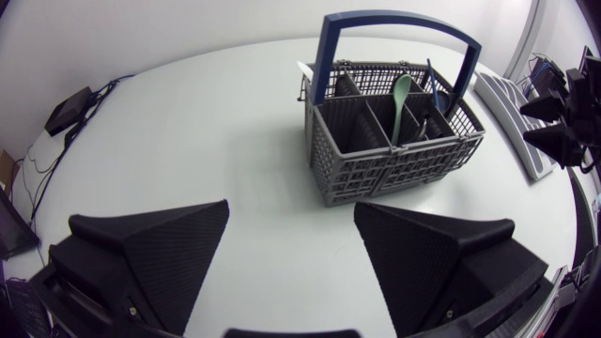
Prompt: Please report the distance between the lens and the spot at (424, 237). Tell me briefly.
Response: The spot at (424, 237) is at a depth of 55 mm.

Prompt: quick check: the spot at (252, 328) or the spot at (463, 212) closer to cam? Answer in a sentence.
Response: Out of the spot at (252, 328) and the spot at (463, 212), closest to the camera is the spot at (252, 328).

Prompt: What's the distance from my viewpoint to the spot at (267, 212)? Answer in a sentence.
Response: From the lens, the spot at (267, 212) is about 265 mm away.

